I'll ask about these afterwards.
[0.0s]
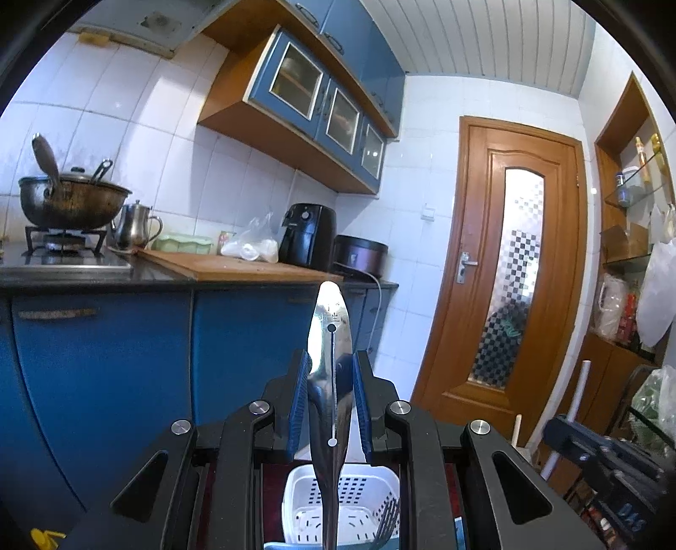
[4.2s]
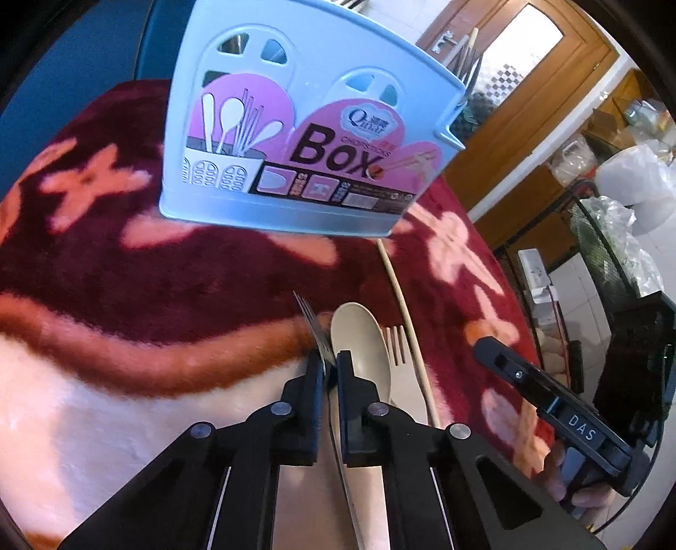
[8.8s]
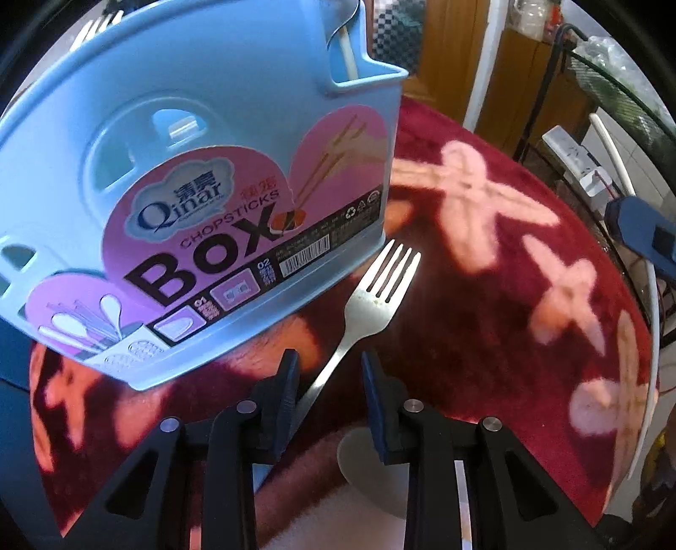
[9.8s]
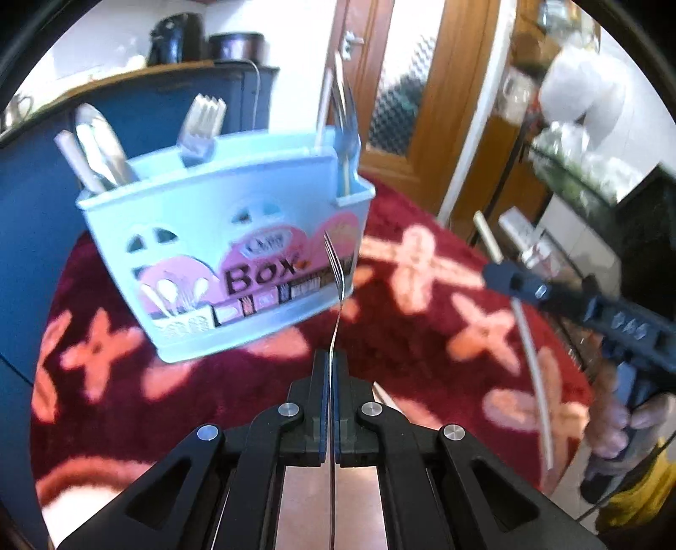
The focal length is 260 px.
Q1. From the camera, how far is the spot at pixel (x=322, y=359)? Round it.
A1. 11 cm

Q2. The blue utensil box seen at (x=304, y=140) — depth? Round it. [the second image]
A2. 12 cm

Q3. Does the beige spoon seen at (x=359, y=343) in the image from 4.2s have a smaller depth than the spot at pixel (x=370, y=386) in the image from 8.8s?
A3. no

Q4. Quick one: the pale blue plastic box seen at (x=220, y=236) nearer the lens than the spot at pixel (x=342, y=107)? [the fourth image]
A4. yes

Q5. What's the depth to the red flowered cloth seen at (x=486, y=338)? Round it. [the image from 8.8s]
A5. 12 cm

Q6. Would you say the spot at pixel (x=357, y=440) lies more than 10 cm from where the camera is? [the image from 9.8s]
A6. no

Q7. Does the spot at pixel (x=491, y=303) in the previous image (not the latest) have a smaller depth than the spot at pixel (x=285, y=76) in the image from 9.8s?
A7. yes

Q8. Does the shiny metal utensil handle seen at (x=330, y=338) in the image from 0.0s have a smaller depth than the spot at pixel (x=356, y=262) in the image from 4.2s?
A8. yes

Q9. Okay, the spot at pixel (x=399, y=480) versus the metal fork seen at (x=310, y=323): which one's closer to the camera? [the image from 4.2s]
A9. the spot at pixel (x=399, y=480)

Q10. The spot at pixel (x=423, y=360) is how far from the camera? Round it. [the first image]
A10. 145 cm

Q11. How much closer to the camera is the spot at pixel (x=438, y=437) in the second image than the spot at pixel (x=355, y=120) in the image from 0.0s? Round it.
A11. 109 cm

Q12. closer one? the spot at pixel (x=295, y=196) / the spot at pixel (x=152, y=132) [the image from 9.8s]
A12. the spot at pixel (x=295, y=196)

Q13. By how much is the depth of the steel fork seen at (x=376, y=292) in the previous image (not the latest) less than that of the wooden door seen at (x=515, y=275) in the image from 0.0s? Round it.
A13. 106 cm

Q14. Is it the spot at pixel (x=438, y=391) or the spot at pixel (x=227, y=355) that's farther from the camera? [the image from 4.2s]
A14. the spot at pixel (x=438, y=391)

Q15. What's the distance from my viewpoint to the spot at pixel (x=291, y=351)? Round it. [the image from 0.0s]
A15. 80 cm

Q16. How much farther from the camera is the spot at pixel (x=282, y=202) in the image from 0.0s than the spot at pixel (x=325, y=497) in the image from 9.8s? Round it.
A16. 118 cm

